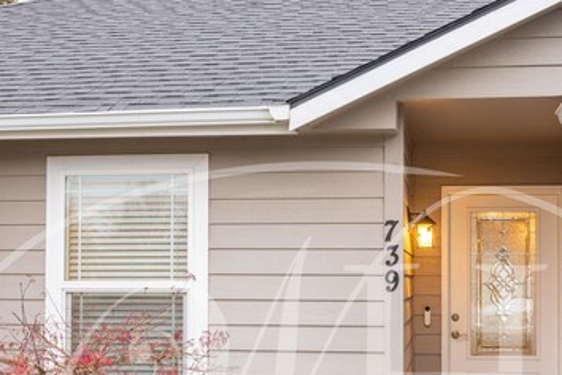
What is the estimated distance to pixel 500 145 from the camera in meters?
6.39

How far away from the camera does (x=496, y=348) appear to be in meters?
6.35

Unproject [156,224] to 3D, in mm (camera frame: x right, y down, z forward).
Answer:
(-784, 238, 5040)

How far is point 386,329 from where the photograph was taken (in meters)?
4.71

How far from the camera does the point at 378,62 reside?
14.8ft

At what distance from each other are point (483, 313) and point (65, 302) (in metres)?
3.32

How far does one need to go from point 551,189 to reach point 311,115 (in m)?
2.73

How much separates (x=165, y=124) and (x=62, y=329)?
1486 mm

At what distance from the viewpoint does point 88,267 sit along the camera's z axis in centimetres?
510

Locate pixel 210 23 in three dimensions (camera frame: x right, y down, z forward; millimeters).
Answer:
(-566, -1322, 6559)

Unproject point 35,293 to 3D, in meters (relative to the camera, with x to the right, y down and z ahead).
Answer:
(-1.57, 0.68, 5.15)

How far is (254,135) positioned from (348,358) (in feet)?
4.83

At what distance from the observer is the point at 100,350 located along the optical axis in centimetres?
429

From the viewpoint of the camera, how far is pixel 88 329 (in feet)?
16.6

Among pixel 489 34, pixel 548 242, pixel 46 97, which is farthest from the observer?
pixel 548 242

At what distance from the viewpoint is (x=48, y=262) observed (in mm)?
5132

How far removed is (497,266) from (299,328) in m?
2.32

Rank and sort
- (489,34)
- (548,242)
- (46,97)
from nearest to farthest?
(489,34) → (46,97) → (548,242)

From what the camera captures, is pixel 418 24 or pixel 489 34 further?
pixel 418 24

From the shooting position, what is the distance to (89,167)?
5118 mm

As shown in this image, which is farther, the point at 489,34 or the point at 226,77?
the point at 226,77

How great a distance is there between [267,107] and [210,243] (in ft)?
3.12

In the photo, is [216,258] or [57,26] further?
[57,26]
